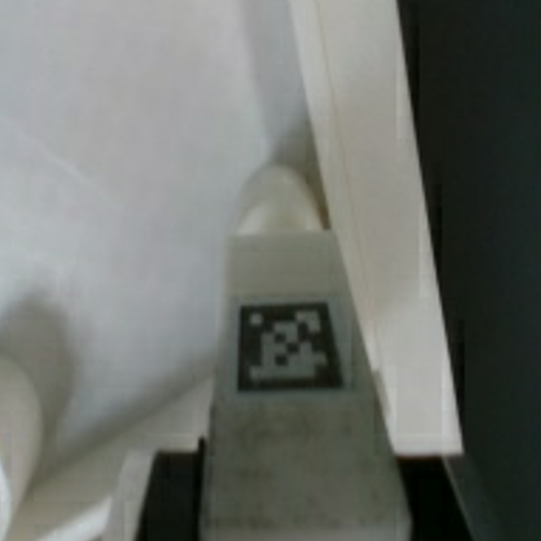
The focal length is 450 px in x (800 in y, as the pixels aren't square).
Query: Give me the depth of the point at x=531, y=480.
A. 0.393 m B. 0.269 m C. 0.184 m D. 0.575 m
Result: C.
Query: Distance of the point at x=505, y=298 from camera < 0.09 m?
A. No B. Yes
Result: A.
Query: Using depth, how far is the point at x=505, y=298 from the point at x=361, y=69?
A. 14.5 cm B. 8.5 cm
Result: B.
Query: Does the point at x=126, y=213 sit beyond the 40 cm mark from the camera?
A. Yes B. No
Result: B.
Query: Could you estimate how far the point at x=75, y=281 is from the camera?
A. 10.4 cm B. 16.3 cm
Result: B.
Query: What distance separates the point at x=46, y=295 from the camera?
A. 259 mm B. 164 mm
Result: B.
